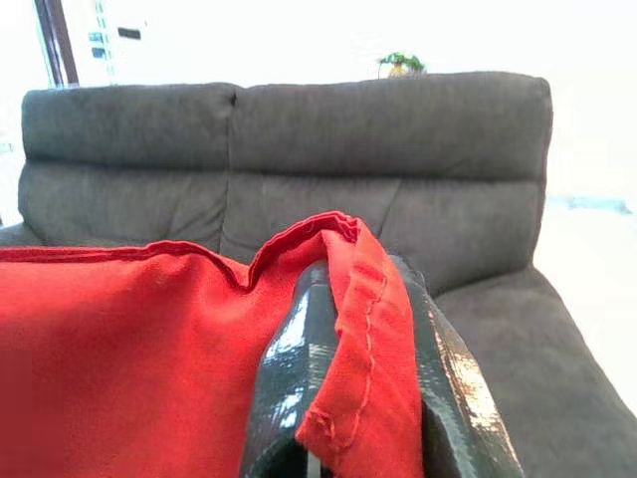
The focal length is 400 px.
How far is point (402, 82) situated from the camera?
0.832m

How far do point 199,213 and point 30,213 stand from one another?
506mm

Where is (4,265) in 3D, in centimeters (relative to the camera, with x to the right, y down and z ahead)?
(-8.3, 0.9, 10.6)

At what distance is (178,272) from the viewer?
0.345ft

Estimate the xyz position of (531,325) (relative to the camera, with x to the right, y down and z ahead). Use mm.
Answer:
(334, 146, 627)

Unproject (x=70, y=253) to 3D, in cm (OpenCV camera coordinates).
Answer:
(-7.1, 0.6, 11.5)

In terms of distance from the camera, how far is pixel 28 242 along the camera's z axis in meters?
1.057

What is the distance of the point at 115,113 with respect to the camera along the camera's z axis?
38.73 inches

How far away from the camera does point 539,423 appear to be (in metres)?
0.451

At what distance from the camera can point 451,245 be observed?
81.3 cm

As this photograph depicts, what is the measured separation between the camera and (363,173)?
2.865 feet

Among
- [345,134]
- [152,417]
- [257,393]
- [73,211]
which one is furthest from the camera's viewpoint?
[73,211]

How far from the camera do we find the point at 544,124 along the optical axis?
806 mm

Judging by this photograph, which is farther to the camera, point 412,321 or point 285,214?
point 285,214

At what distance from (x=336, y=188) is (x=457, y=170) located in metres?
0.253

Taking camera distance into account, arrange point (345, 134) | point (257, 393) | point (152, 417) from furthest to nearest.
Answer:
point (345, 134) → point (152, 417) → point (257, 393)

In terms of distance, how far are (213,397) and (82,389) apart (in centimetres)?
3.3

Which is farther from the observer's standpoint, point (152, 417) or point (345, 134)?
point (345, 134)

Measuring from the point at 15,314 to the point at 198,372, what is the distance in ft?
0.151

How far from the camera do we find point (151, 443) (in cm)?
9.1

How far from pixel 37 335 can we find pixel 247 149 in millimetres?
863

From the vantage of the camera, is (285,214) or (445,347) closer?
(445,347)

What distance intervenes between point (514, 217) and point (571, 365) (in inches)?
13.70
